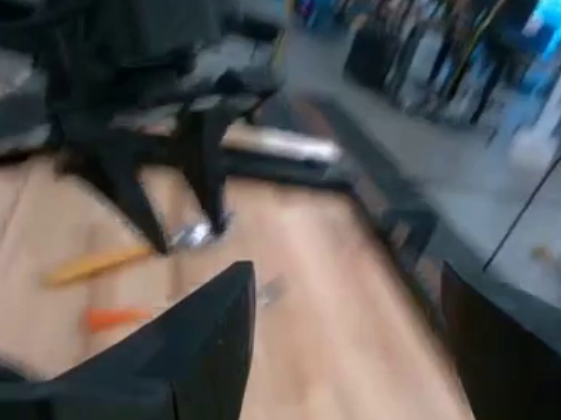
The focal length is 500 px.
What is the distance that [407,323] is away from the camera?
0.485 m

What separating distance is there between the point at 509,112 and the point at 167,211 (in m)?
4.617

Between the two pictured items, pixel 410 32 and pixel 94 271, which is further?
pixel 410 32

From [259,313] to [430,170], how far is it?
3.178m

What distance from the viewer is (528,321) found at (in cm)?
7.4

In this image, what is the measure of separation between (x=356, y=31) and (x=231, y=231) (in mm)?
4690

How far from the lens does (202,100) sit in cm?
30.5

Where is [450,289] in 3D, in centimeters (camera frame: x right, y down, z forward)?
(3.5, 1.6, 10.0)

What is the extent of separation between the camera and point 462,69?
14.236 ft

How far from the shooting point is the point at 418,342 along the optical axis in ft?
1.515

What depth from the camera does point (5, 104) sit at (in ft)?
0.869

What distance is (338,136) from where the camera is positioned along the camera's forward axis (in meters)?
3.411

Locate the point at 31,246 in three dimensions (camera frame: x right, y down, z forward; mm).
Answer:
(-208, 30, 426)

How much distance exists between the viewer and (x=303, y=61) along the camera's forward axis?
16.307 feet

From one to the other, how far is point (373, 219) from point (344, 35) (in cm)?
504.2

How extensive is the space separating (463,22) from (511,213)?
2037 millimetres

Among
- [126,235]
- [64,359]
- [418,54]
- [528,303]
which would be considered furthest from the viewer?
[418,54]

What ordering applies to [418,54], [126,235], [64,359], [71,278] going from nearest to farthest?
[64,359] < [71,278] < [126,235] < [418,54]

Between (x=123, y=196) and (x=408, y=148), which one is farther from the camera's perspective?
(x=408, y=148)

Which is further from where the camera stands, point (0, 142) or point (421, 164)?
point (421, 164)

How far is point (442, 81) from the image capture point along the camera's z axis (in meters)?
4.501

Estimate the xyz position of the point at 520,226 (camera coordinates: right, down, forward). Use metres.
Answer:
(1.495, 0.104, 2.995)
